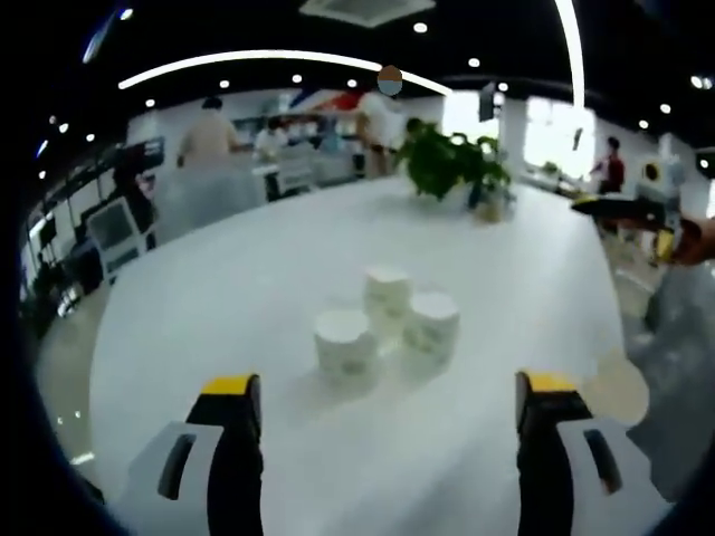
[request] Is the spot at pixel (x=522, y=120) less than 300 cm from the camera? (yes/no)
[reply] no
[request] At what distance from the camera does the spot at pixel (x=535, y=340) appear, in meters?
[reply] roughly 0.28 m
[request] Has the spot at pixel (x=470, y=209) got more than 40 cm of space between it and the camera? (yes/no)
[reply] yes
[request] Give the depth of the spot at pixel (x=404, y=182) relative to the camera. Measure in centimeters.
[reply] roughly 122 cm
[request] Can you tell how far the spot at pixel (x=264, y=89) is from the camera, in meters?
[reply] roughly 3.30 m
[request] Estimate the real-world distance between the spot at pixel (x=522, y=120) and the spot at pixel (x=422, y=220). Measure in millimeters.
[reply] roughly 5107 mm
